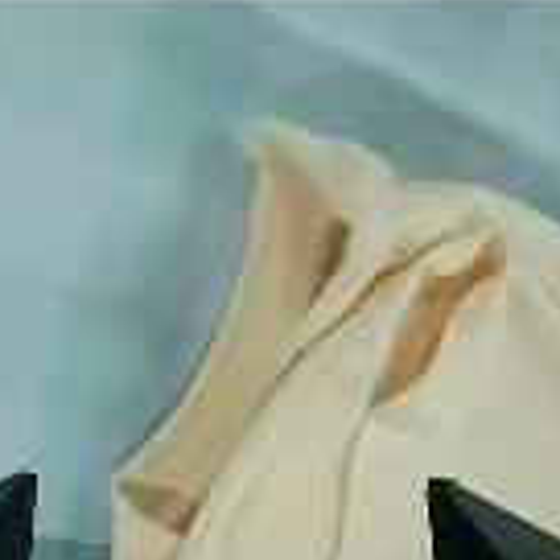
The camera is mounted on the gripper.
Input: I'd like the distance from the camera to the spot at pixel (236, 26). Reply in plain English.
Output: From where the picture was taken, the spot at pixel (236, 26) is about 276 mm away.
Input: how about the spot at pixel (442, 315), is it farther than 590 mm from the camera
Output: no
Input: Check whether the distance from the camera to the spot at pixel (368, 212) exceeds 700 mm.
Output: no
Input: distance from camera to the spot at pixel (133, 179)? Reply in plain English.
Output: From the viewpoint of this photo, the spot at pixel (133, 179) is 273 mm away.
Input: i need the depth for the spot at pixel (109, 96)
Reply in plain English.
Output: Along the camera's viewing axis, the spot at pixel (109, 96) is 263 mm out.
